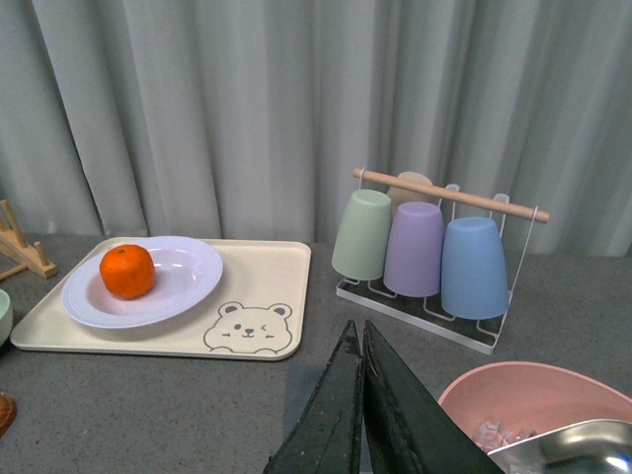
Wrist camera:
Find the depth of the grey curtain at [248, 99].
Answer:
60.8 cm
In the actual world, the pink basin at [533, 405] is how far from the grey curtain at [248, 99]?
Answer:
54.3 cm
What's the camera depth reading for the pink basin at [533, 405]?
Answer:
36.8 cm
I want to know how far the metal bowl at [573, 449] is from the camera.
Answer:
31.5 cm
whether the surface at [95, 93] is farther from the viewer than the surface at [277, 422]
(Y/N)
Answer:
Y
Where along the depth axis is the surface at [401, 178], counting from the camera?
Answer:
60.6 cm
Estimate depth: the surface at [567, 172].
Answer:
64.9 cm
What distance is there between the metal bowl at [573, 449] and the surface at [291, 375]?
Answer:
27.5 cm
